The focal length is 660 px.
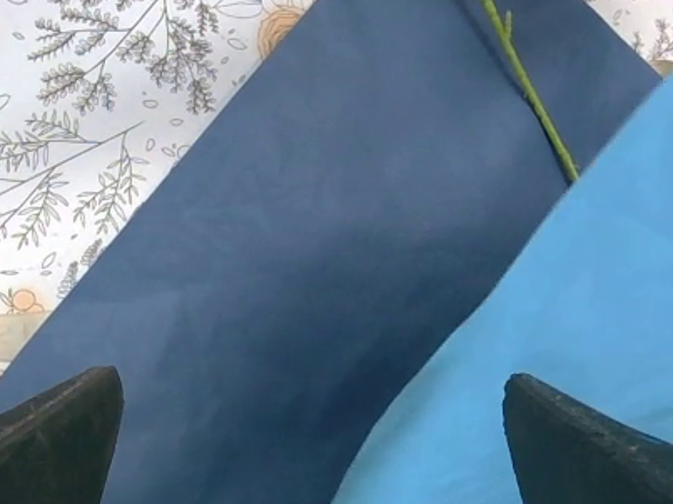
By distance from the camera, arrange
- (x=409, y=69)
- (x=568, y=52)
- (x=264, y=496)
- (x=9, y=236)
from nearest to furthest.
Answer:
(x=9, y=236)
(x=264, y=496)
(x=409, y=69)
(x=568, y=52)

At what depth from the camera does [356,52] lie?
1.221 feet

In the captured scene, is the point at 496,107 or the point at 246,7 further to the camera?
the point at 496,107

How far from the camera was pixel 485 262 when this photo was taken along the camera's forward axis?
14.96 inches

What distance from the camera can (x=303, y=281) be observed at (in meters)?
0.34

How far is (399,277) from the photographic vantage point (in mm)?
363

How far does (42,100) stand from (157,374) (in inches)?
5.58

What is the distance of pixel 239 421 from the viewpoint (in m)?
0.33

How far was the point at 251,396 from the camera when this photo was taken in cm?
32.8

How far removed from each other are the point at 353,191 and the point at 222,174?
0.07 meters

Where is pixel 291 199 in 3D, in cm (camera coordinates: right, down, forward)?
(-2.4, -2.7, 34.8)

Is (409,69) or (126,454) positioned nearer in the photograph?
(126,454)

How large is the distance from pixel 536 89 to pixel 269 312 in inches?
8.57

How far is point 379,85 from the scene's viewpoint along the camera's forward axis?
1.228 feet

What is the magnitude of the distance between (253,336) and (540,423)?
223mm

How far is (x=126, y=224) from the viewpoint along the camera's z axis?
321mm

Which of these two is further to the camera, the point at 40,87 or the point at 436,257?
the point at 436,257

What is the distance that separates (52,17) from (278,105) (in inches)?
4.58

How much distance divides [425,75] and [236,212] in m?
0.14

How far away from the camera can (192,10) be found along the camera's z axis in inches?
13.51

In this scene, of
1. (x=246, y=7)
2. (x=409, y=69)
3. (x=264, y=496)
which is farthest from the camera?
(x=409, y=69)

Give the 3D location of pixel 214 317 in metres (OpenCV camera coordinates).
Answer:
(-0.061, 0.033, 0.325)

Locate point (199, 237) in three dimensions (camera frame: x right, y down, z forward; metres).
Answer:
(-0.069, -0.007, 0.329)
